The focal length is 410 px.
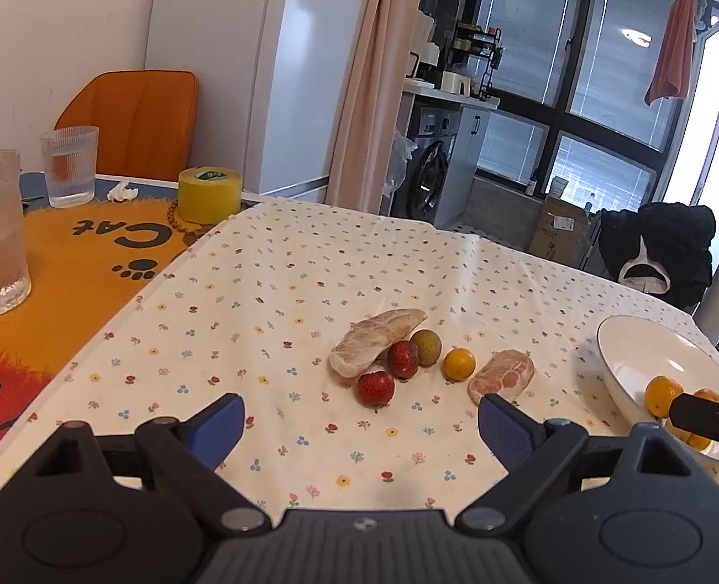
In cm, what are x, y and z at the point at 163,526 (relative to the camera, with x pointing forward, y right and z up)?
(5.2, -3.1, -3.7)

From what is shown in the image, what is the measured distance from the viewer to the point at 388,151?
132.3cm

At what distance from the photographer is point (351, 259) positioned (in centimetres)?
43.9

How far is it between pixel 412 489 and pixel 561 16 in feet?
10.04

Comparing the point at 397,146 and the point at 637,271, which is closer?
the point at 637,271

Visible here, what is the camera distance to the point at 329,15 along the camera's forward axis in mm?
894

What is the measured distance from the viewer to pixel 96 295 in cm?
30.4

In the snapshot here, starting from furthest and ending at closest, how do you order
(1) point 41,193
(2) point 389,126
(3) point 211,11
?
1. (2) point 389,126
2. (3) point 211,11
3. (1) point 41,193

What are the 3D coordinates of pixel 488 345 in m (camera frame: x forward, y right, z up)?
(0.343, 0.112, -0.046)

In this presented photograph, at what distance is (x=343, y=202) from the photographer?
1.31 metres

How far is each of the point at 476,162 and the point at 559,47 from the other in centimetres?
106.3

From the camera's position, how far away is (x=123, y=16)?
0.85 metres

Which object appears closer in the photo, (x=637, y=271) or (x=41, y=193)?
(x=41, y=193)

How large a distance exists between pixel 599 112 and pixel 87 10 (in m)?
2.80

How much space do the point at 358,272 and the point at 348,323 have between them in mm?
95

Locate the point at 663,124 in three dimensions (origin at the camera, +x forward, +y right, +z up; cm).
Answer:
(198.1, 198.3, 111.5)

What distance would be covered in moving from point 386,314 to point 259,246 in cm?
15.9

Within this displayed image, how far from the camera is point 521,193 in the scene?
2659 millimetres

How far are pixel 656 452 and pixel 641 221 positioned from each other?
4.351 feet

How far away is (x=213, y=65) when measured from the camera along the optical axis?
885mm

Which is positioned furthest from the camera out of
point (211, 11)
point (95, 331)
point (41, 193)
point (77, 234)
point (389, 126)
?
point (389, 126)

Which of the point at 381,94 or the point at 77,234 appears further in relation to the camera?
the point at 381,94

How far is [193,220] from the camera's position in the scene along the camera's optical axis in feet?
1.49
